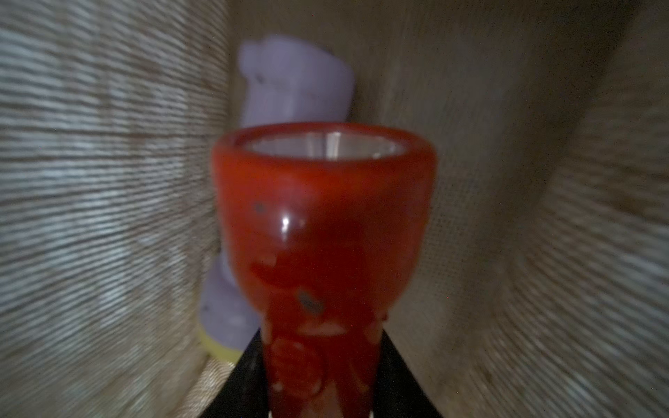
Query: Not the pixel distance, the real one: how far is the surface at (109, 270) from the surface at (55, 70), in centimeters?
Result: My estimate is 5.6 cm.
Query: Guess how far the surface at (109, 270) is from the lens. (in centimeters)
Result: It's roughly 7.9 cm from the lens.
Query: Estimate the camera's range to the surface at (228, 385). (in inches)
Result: The camera is 2.2 in from the surface at (228, 385).
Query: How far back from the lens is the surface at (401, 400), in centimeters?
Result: 5.4 cm, roughly.
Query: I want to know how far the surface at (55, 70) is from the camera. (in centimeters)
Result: Maybe 5.4 cm.
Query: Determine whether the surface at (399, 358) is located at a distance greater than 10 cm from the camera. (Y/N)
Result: N
